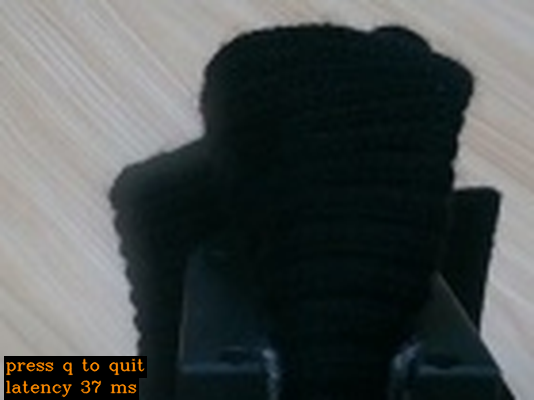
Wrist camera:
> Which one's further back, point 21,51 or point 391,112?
Point 21,51
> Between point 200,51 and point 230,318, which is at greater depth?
Point 200,51
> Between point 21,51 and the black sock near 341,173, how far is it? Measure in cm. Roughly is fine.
24 centimeters
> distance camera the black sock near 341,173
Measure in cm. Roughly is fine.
8 centimeters
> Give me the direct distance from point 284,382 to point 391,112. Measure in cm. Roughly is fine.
3 centimeters
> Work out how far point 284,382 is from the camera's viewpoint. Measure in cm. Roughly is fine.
8 centimeters
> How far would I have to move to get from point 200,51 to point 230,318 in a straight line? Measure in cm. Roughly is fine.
23 centimeters
